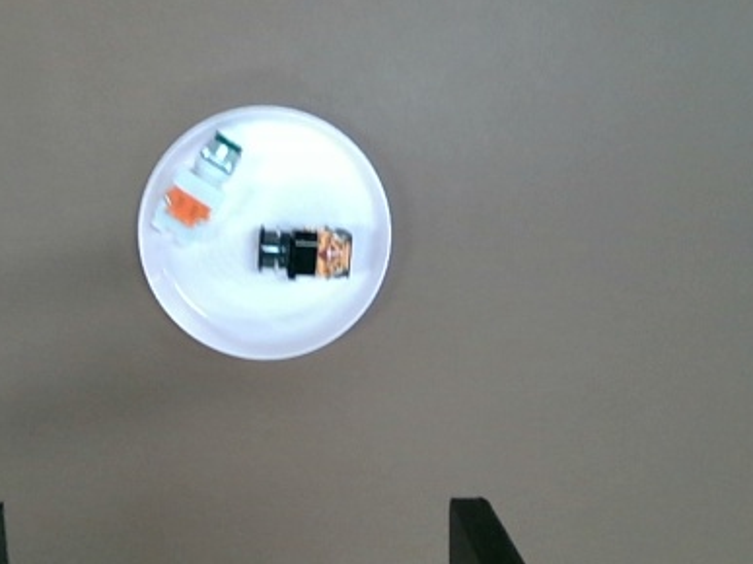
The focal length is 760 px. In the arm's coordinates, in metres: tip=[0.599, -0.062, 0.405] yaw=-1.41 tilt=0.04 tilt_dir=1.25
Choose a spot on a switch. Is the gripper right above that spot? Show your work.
Switch: at (304, 253)
Where the gripper would land: (278, 269)
Error right in the image ≈ 0.019 m
Error up in the image ≈ 0.013 m
Image right, in the arm's axes = (cos(yaw), sin(yaw)) = (cos(-1.41), sin(-1.41)) = (0.160, -0.987)
Image up, in the arm's axes = (-sin(yaw), cos(yaw)) = (0.987, 0.160)
Move = error right × image right + error up × image up = 0.019 × (0.160, -0.987) + 0.013 × (0.987, 0.160) = (0.016, -0.017) m
New position = tip + move = (0.599, -0.062) + (0.016, -0.017) = (0.615, -0.079) m
Length of the move = √(0.016² + (-0.017)²) = 0.023 m
Lined up (within 0.02 m)? 0.023 ≥ 0.02, so no
